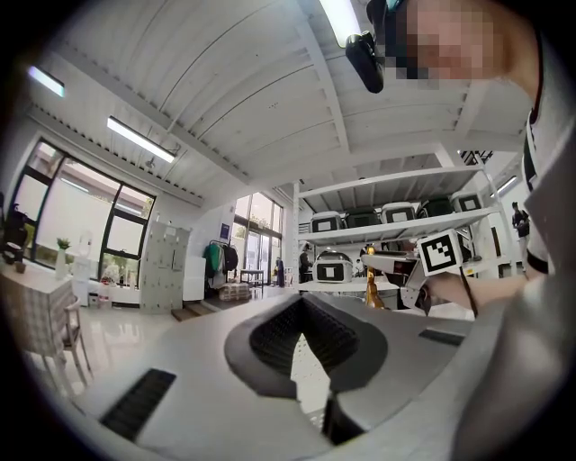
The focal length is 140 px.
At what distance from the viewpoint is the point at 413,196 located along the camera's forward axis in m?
1.24

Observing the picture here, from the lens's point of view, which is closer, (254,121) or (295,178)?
(254,121)

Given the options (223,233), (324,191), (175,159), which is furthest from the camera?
(223,233)

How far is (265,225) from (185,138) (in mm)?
3890

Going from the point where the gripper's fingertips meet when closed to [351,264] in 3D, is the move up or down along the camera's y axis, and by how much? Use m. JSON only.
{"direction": "down", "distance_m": 0.243}

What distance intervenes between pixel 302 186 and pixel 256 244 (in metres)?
2.83

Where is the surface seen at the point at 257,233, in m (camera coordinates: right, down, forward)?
(-1.340, 0.191, 4.755)

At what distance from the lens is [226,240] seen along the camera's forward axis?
3.54 m

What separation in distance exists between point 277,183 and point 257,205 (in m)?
2.88

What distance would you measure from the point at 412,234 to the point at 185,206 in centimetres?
412.1

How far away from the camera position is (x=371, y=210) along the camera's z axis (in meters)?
1.10

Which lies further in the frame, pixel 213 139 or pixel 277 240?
pixel 277 240

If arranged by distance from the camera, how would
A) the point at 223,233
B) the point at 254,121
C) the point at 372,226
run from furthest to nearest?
the point at 223,233, the point at 254,121, the point at 372,226

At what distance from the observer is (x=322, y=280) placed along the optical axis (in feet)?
3.47

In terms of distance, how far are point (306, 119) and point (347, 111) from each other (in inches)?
20.39

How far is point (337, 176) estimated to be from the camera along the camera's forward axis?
15.315 feet

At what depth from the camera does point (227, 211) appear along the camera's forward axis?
3.73m

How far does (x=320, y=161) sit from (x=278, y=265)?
355.3 centimetres

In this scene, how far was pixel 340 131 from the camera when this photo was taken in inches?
54.85

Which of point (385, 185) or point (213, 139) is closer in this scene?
point (385, 185)

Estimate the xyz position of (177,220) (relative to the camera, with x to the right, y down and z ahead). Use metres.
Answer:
(-2.653, -0.185, 2.508)

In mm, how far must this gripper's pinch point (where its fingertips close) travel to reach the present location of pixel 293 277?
1008

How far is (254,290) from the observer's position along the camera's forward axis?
11.245ft

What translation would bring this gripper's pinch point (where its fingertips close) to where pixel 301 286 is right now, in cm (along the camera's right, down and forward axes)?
(4.4, 41.1, 91.7)

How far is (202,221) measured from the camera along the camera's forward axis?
119.09 inches

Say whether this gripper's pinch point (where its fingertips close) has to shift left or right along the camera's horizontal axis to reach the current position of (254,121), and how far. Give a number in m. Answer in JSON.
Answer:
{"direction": "left", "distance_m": 0.527}

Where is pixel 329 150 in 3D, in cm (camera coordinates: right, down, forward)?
(53.8, -121.4, 192.8)
